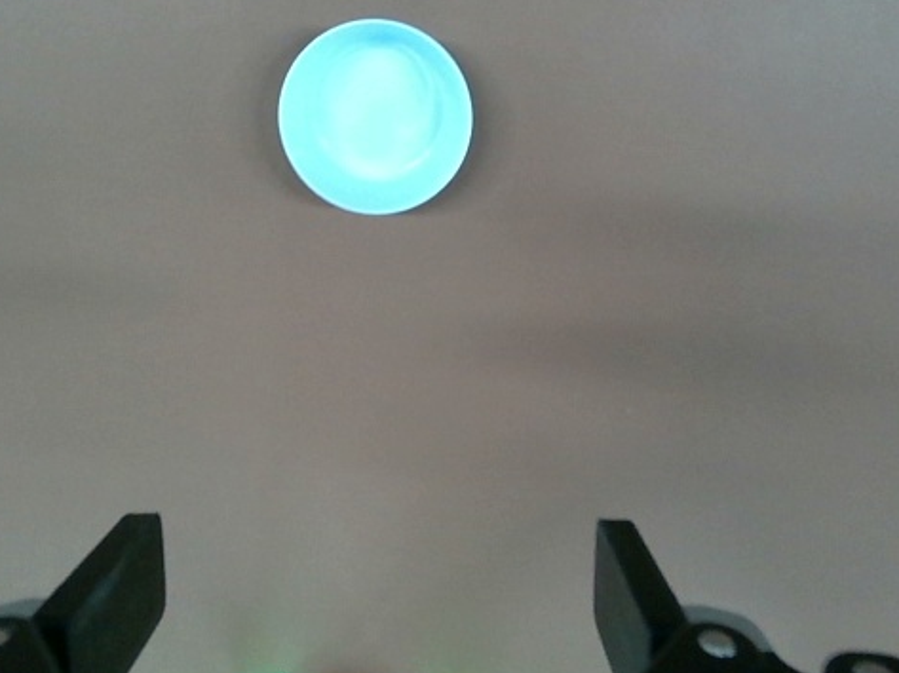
Question: How deep is the blue bowl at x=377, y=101 relative to the fingertips, in the gripper's pointing direction? Answer in a sentence.
Answer: Moving straight along its axis, the tool tip reaches the level of the blue bowl after 35.2 centimetres.

Question: What's the lateral misalignment of the blue bowl relative to the jaws? Answer in a sentence.
Answer: Relative to the jaws, the side-to-side position of the blue bowl is 2.4 centimetres left.

Question: In the camera on the hand, the blue bowl is how much up or down from the gripper center line? Answer in a sentence.
Answer: Aligning the fingers with the blue bowl, as seen in the wrist camera, takes a vertical move of 13.2 centimetres up.

